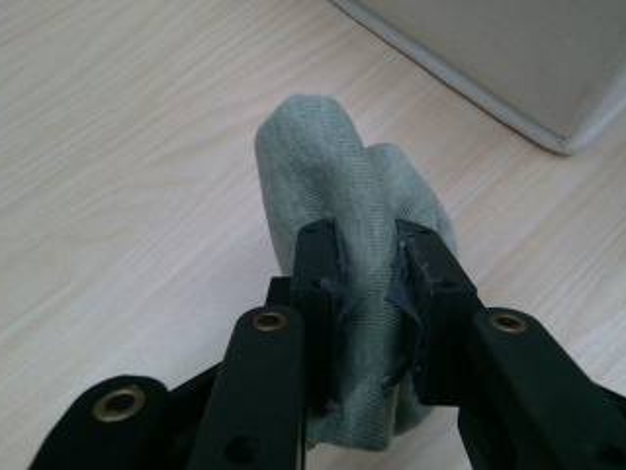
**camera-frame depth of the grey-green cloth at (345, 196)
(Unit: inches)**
4.4in

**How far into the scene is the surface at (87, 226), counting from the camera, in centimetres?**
20.9cm

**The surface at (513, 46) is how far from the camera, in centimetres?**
17.6cm

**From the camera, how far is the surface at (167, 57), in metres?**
0.252m

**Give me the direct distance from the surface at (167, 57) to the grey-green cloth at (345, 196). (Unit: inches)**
7.6in

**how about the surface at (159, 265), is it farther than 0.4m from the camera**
no

